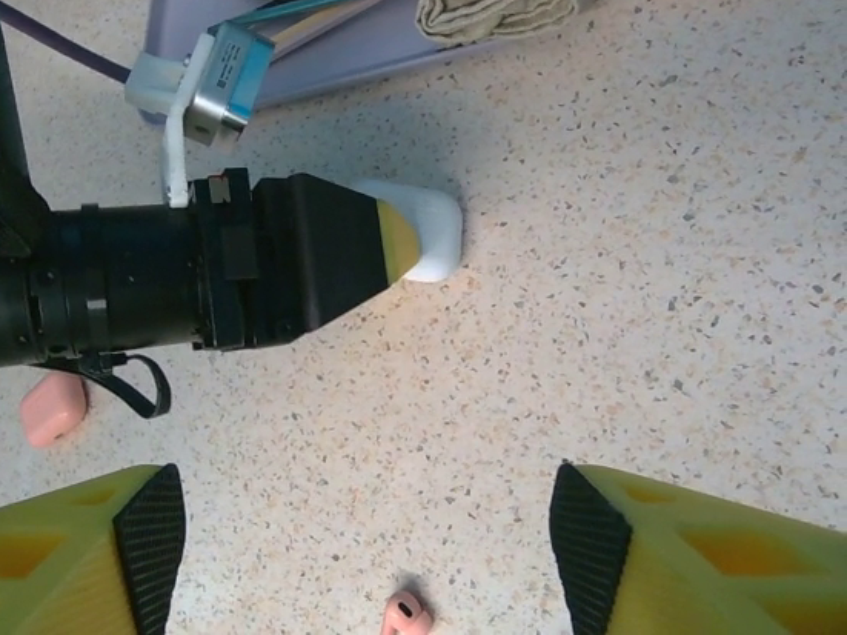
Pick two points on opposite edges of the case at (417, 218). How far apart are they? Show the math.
Actual span ≈ 5.3 cm
Opposite edges: (397, 184), (451, 274)
Span in the image = √((451 - 397)² + (274 - 184)²) = 105 px
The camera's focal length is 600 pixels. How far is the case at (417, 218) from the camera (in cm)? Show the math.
Distance from the camera = focal length × actual span / span in the image = 600 × 5.3 / 105 = 30.3 cm
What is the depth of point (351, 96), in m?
0.348
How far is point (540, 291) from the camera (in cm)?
27.0
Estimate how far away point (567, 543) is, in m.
0.086
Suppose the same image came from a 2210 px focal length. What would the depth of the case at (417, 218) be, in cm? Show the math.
Distance from the camera = focal length × actual span / span in the image = 2210 × 5.3 / 105 = 111.6 cm
